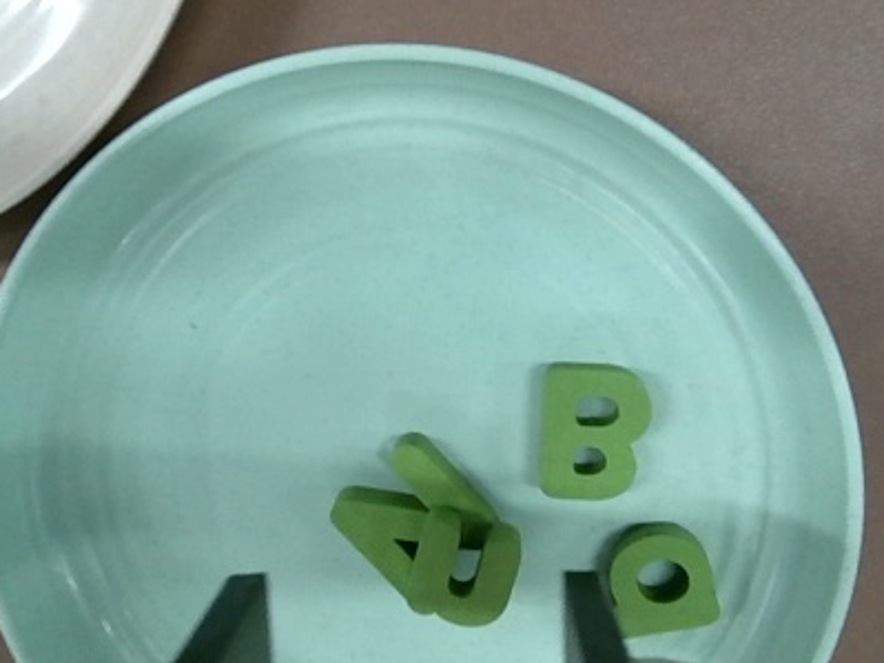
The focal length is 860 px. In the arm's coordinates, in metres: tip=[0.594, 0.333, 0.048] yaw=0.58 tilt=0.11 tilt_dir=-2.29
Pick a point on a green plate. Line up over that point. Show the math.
Green plate: pixel (346, 249)
Spot straight below the gripper: (439, 533)
Error right in the image: about -0.024 m
Error up in the image: about 0.064 m
Image right, in the arm's axes = (cos(yaw), sin(yaw)) = (cos(0.58), sin(0.58)) = (0.836, 0.548)
Image up, in the arm's axes = (-sin(yaw), cos(yaw)) = (-0.548, 0.836)
Move = error right * image right + error up * image up = -0.024 * (0.836, 0.548) + 0.064 * (-0.548, 0.836) = (-0.055, 0.040) m
New position = tip + move = (0.594, 0.333) + (-0.055, 0.040) = (0.539, 0.373) m
Distance to move = sqrt((-0.055)^2 + 0.040^2) = 0.068 m
Lined up already (within 0.02 m)? 0.068 >= 0.02, so no
